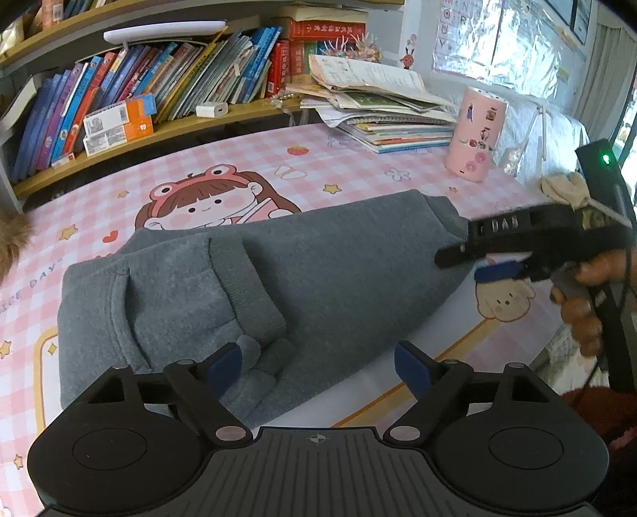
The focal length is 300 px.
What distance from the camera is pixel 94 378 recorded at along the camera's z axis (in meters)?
0.145

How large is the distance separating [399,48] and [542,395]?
781 mm

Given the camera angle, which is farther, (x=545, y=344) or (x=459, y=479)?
(x=545, y=344)

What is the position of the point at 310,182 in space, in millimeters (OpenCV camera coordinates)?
(-13, -135, 419)

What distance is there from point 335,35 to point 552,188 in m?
1.418

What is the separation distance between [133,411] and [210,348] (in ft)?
0.433

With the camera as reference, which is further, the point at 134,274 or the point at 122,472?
the point at 134,274

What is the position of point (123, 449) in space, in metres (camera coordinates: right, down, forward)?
(-0.043, 0.038, 0.046)

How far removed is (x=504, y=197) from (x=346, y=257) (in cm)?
37.0

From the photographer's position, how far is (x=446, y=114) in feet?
1.699

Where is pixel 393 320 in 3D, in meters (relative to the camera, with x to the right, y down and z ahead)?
(0.065, 0.039, 0.252)

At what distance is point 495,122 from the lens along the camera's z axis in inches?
15.10

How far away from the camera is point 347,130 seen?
0.551 metres

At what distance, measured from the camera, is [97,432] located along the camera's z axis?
4.9 centimetres

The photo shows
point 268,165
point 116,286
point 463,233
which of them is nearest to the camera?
point 116,286

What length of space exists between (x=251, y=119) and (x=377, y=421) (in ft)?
2.019

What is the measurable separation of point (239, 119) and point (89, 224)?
0.359 meters

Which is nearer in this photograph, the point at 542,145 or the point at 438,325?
the point at 438,325

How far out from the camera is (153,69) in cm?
41.3

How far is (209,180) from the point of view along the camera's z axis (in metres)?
0.416

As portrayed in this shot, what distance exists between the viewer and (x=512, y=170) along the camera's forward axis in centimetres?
74.9

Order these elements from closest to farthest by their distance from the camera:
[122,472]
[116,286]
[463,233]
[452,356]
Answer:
[122,472] → [116,286] → [452,356] → [463,233]

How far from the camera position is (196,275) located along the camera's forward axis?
0.212 metres
